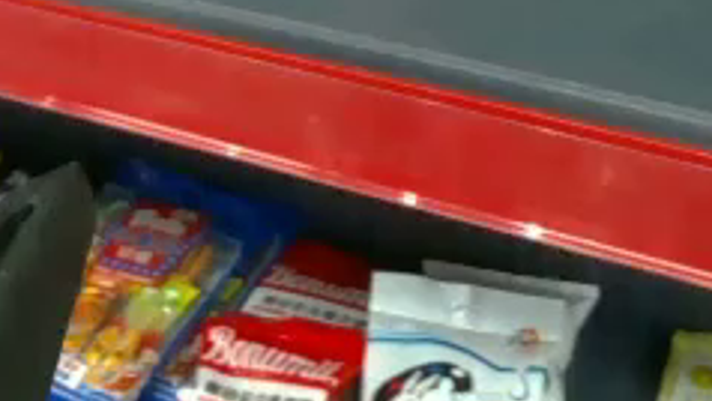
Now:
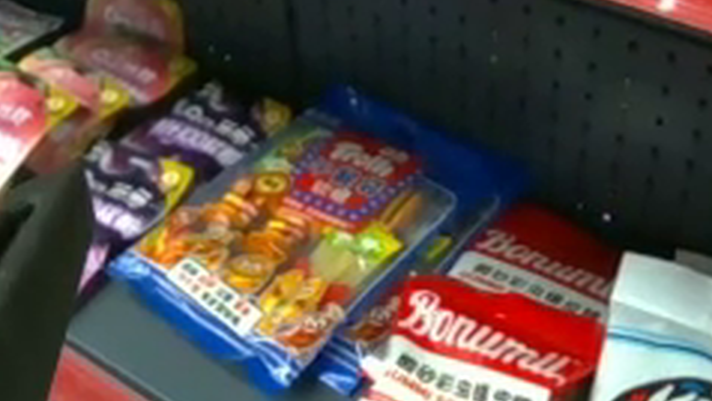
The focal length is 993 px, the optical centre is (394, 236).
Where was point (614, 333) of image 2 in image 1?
[373, 337]
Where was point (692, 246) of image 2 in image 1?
[435, 255]
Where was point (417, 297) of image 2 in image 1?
[215, 333]
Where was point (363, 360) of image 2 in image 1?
[179, 392]
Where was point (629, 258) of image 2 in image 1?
[377, 276]
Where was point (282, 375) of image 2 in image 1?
out of view
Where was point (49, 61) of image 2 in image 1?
out of view
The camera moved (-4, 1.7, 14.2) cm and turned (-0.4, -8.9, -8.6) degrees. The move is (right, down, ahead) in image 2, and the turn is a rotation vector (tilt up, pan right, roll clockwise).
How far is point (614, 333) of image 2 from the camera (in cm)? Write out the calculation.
Match in image 1: (373, 337)
Lens distortion: small
Corrected for the turn = (373, 337) rotated by (0.4, 8.9, 8.6) degrees = (513, 338)
Shift in x = 513 − 614 = -101 px
Pixels from centre = 513 − 394 = 119 px
Depth = (focal length × move right − pixels from centre × move ahead) / shift = (993 × (-4) − 119 × 14.2) / (-101) = (-3972 − 1689.8) / (-101) = -5661.8 / (-101) = 56.1 cm
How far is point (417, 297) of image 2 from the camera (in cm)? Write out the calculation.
Match in image 1: (215, 333)
Lens distortion: small
Corrected for the turn = (215, 333) rotated by (0.4, 8.9, 8.6) degrees = (359, 309)
Shift in x = 359 − 417 = -58 px
Pixels from centre = 359 − 394 = -35 px
Depth = (focal length × move right − pixels from centre × move ahead) / shift = (993 × (-4) − (-35) × 14.2) / (-58) = (-3972 − (-497)) / (-58) = -3475 / (-58) = 59.9 cm
